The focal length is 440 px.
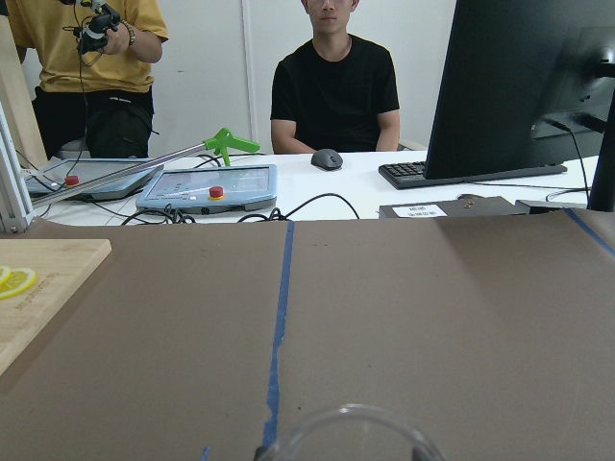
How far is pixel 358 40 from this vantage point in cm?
164.4

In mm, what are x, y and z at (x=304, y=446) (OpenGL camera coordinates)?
(-3, -151, -309)

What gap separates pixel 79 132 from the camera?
63.48 inches

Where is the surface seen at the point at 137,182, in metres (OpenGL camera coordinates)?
(-0.405, 0.109, -1.053)

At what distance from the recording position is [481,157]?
69.6 centimetres

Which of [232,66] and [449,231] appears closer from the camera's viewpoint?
[449,231]

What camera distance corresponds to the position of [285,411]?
340mm

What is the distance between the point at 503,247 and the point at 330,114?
3.869 feet

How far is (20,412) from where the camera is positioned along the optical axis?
13.55 inches

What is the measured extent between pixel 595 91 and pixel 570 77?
67mm

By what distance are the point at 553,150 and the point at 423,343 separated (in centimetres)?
51.0

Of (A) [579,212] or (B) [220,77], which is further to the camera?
(B) [220,77]

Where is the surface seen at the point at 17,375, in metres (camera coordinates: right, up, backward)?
(-0.250, -0.126, -0.381)

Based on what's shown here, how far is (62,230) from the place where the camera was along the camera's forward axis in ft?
2.042

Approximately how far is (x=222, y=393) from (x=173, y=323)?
0.112 meters

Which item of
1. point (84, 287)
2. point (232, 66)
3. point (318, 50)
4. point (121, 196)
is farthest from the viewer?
point (232, 66)

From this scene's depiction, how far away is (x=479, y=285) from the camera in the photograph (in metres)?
0.488

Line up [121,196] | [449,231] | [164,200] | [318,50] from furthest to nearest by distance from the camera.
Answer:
[318,50] > [121,196] > [164,200] > [449,231]

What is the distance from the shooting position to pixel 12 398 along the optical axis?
357 millimetres

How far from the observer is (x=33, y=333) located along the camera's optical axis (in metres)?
0.420

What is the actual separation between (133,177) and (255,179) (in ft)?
0.944

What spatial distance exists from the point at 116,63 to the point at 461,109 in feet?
4.501

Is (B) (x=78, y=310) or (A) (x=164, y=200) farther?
(A) (x=164, y=200)
